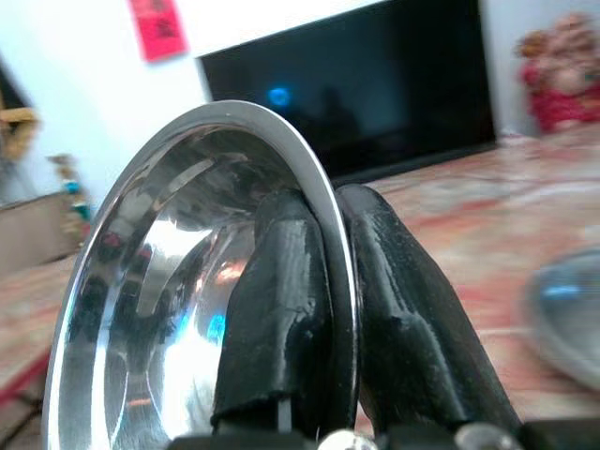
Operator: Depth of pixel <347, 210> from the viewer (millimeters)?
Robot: The depth is 75mm.
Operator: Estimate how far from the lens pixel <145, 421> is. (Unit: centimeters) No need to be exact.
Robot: Estimated at 15cm.
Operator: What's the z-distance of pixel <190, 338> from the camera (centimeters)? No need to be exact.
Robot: The depth is 16cm.
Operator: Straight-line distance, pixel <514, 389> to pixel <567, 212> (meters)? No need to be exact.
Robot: About 0.34m apart.
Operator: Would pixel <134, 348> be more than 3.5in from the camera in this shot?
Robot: yes
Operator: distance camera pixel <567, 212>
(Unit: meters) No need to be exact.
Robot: Roughly 0.48m from the viewpoint.
